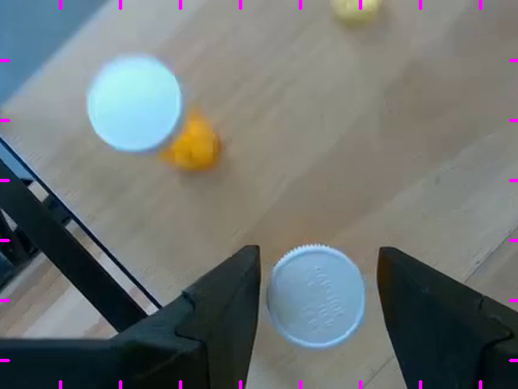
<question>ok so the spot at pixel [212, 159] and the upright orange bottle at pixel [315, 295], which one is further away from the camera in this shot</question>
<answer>Looks like the spot at pixel [212, 159].</answer>
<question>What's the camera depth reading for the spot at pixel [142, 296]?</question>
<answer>Close to 168 millimetres.</answer>
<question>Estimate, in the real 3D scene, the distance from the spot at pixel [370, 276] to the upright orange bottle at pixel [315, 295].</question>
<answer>Estimated: 65 millimetres.</answer>
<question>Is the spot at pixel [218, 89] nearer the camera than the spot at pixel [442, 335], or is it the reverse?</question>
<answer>The spot at pixel [442, 335] is closest.</answer>
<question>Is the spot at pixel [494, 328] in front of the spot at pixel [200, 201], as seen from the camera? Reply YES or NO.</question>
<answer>YES</answer>
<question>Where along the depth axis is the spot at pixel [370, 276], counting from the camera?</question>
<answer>I'd estimate 156 millimetres.</answer>
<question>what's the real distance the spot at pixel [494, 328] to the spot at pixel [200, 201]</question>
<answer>126 millimetres or so.</answer>
